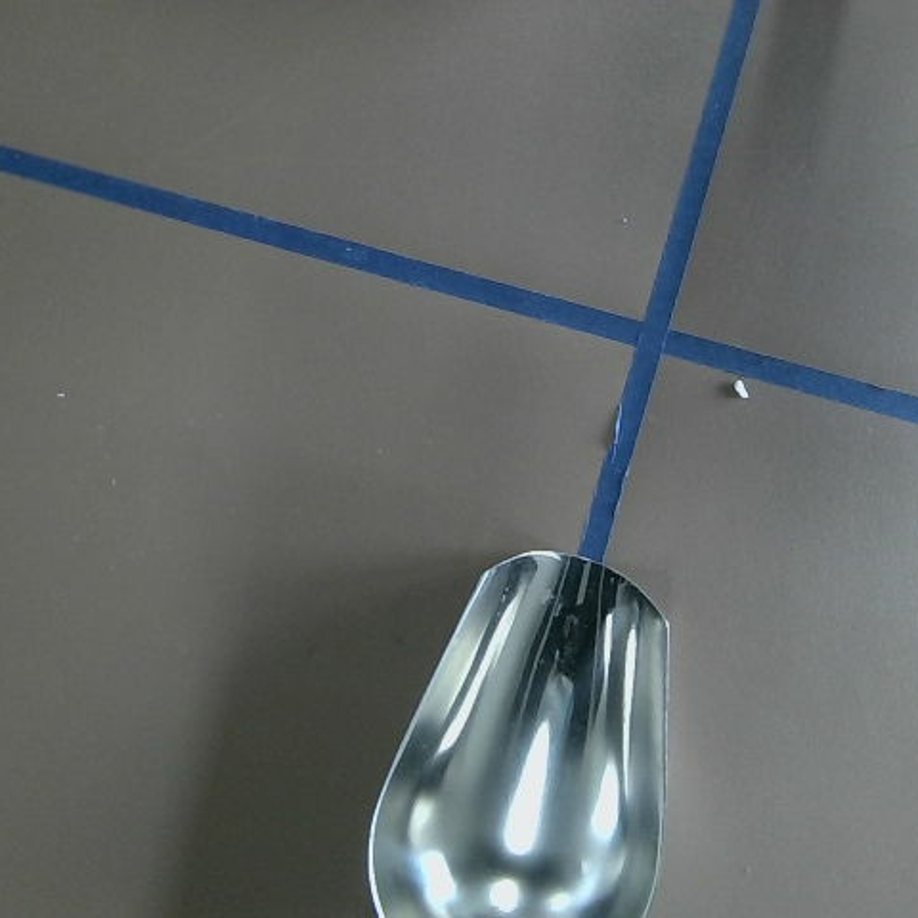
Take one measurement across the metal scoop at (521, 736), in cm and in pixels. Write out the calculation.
Actual span ≈ 9.2 cm
Opposite edges: (408, 734), (664, 739)
Apparent span = sqrt((664 - 408)^2 + (739 - 734)^2) = 256 px
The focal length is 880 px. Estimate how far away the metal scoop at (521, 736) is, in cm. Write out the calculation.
Distance from the camera = focal length * actual span / apparent span = 880 * 9.2 / 256 = 31.6 cm
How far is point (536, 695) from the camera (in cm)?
31.4
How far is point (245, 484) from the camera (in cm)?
34.1
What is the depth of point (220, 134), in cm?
34.7
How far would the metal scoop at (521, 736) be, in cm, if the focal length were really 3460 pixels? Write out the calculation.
Distance from the camera = focal length * actual span / apparent span = 3460 * 9.2 / 256 = 124.3 cm
